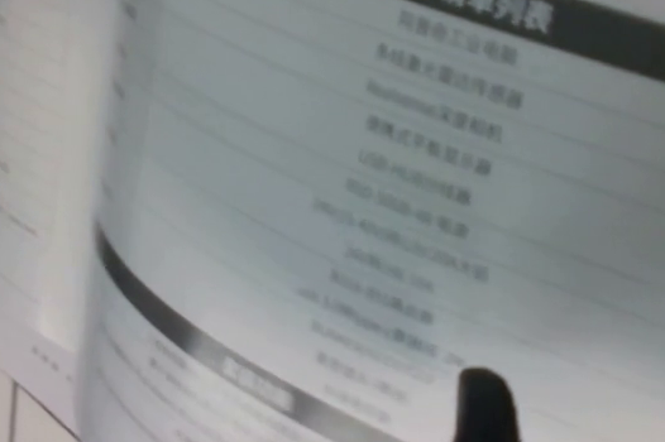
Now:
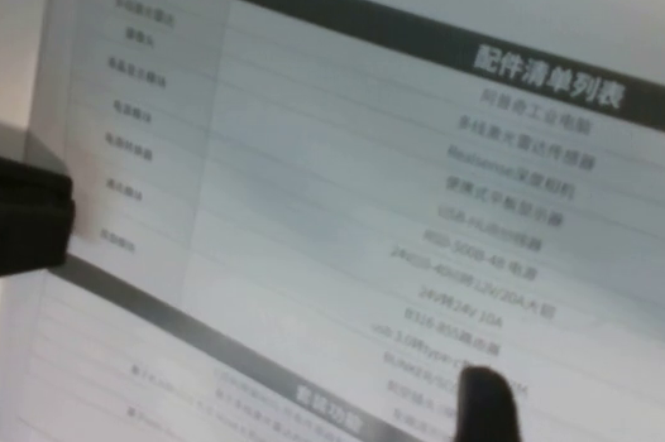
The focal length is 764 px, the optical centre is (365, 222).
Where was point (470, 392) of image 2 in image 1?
on the gripper
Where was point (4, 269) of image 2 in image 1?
moved
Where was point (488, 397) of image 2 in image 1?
on the gripper
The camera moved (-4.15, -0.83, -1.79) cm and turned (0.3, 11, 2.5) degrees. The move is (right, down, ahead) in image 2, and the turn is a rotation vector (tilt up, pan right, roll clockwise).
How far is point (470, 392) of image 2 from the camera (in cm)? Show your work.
Match in image 1: it moves with the camera, so can't triangulate
Depth by eye ≈ 11.0 cm
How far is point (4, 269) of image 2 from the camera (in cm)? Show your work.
Match in image 1: it moved, so can't triangulate
Depth by eye ≈ 18.8 cm
